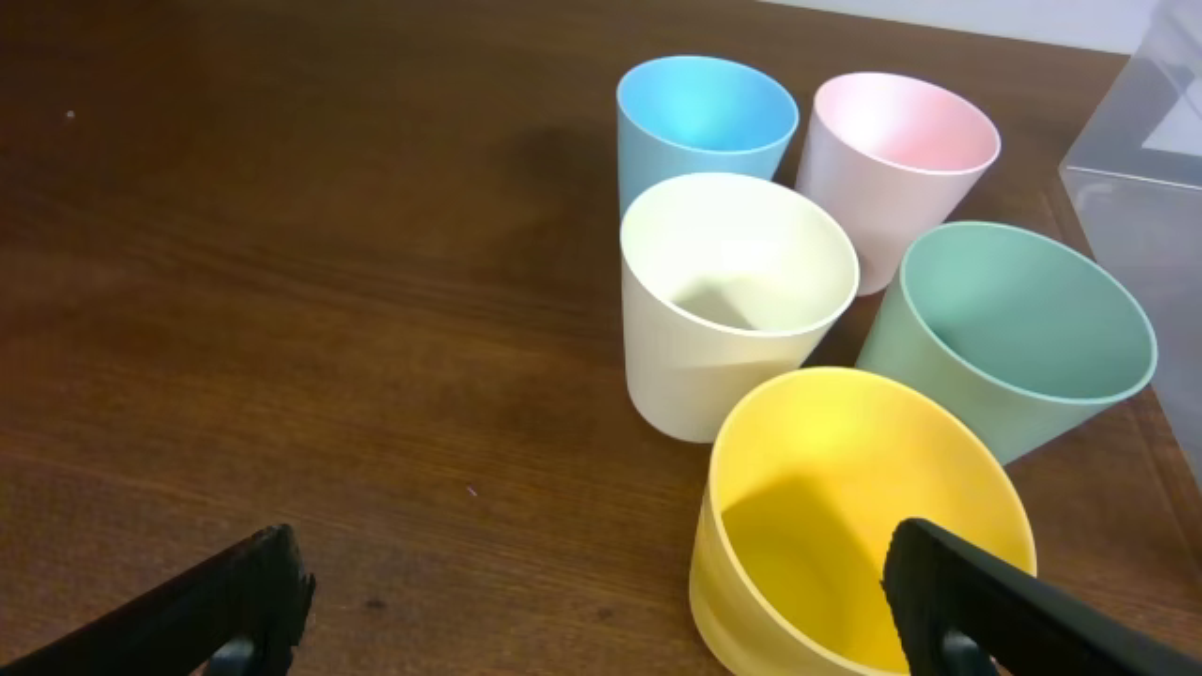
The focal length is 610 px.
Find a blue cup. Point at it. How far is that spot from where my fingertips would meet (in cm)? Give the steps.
Where the fingertips would meet: pixel (597, 555), depth ≈ 9.5 cm
Blue cup: pixel (707, 113), depth ≈ 28.7 cm
Forward = object depth - fingertip depth = 28.7 - 9.5 = 19.2 cm
Right of the fingertips ≈ 5.0 cm
Down from the fingertips ≈ -14.0 cm
Distance = sqrt(forward^2 + right^2 + down^2) = sqrt(19.2^2 + 5.0^2 + (-14.0)^2) = 24.3 cm
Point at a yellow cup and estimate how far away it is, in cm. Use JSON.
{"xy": [846, 457], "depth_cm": 18.6}
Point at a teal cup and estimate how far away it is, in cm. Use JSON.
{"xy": [1011, 331], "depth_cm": 23.2}
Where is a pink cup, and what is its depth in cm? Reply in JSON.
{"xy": [904, 143], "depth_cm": 28.8}
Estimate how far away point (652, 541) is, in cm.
22.1
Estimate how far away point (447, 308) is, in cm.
28.6
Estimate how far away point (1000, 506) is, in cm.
14.9
